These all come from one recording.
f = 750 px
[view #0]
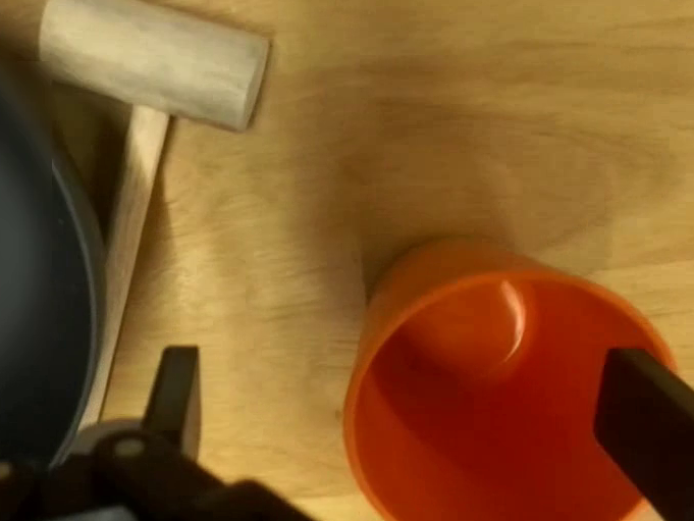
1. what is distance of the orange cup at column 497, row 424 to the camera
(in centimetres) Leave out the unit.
24.3
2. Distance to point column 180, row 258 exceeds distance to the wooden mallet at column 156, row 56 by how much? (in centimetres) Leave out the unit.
4.8
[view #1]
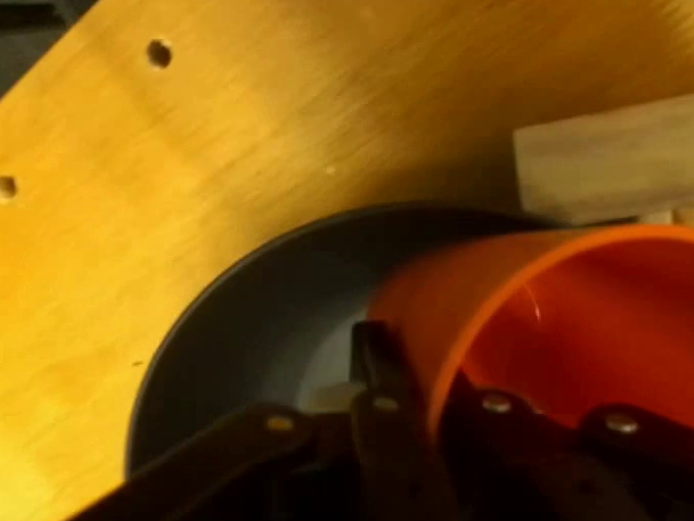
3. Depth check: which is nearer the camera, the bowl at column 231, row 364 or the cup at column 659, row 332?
cup
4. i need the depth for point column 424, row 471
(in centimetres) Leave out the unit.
10.1
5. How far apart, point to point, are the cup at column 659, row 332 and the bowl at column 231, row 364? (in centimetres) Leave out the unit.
12.4
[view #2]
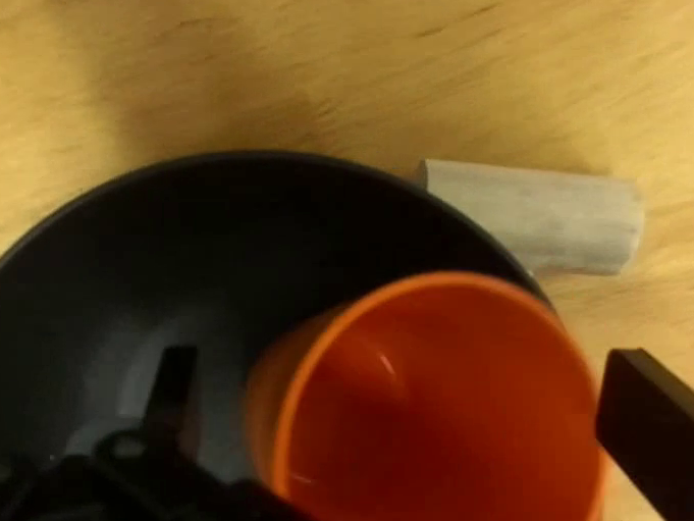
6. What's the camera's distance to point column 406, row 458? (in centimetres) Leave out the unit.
23.4
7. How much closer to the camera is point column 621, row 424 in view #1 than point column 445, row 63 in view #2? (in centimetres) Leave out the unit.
11.9
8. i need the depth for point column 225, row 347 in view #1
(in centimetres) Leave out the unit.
23.3
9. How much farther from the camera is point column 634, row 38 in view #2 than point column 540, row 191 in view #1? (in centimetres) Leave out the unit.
4.1
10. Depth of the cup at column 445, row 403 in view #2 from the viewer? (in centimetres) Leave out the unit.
22.6
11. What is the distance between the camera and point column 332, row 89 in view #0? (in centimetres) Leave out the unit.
24.8
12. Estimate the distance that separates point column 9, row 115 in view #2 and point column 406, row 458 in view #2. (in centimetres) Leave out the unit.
16.6
